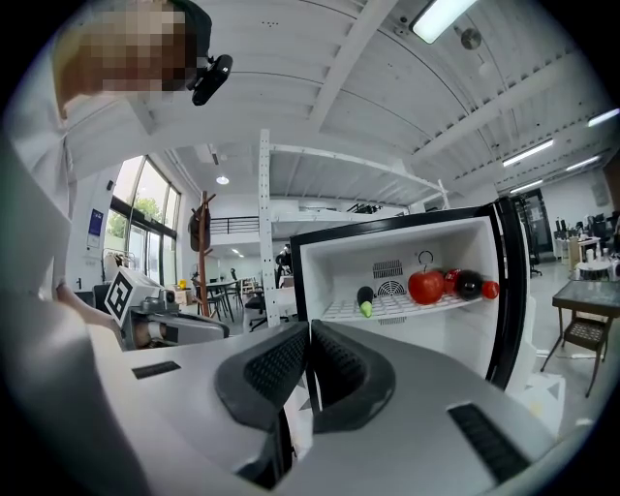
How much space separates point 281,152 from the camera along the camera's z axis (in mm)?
736

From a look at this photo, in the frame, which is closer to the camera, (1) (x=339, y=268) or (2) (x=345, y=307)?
(2) (x=345, y=307)

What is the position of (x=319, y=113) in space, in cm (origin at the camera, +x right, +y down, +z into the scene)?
(9.1, -148.1, 126.9)

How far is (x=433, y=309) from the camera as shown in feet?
0.734

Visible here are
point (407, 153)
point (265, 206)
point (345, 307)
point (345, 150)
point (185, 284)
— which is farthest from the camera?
point (185, 284)

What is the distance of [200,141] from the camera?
3.897 feet

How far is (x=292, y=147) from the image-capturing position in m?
0.741

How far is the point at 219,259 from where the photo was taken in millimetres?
5499

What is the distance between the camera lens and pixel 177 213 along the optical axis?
14.534ft

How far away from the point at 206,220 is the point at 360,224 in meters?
0.919

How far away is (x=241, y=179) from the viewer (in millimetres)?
5000

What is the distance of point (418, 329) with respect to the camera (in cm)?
36.1

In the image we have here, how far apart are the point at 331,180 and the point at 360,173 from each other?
0.780 ft

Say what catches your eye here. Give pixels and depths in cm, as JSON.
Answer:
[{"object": "tomato", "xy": [425, 286], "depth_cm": 24.5}]

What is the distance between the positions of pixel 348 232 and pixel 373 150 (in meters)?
2.202

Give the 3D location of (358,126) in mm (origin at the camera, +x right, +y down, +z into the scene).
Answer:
(646, -1647, 1580)

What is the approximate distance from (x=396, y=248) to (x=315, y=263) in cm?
26.2

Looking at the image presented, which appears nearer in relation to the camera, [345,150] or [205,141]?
[205,141]
